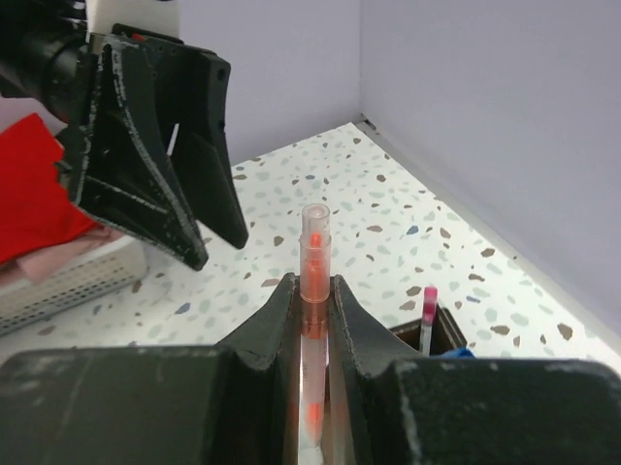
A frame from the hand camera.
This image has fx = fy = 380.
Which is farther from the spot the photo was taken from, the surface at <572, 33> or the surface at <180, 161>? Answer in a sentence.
The farther one is the surface at <572, 33>.
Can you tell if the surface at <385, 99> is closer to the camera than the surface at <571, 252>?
no
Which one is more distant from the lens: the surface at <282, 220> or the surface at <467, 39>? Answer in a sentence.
That would be the surface at <282, 220>.
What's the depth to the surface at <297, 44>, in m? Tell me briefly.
Maybe 0.636 m.
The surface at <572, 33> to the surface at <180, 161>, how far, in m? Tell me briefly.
Best guess: 0.365 m.
